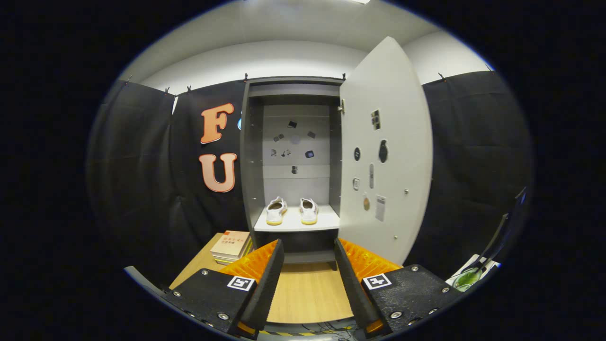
Operator: what depth is the grey shoe cabinet @ (251, 156) at
Give it in m. Leave out the unit.
Robot: 0.544
Operator: I'd like the distance from the camera to the wooden table @ (310, 291). Give it in m. Leave out the unit.
Robot: 0.444
Operator: What's the z-distance of the surface at (252, 282) from the camera (m)? Leave out the unit.
Robot: 0.069
Operator: Camera distance of the surface at (272, 112) (m)? Leave out the unit.
Robot: 0.741
Operator: How far does the surface at (356, 186) lie from the point of view of this shot (m)? Leave out the unit.
Robot: 0.405
Operator: Which of these two is further from the camera: the pale shelf @ (322, 223), the surface at (335, 170)?
Robot: surface at (335, 170)
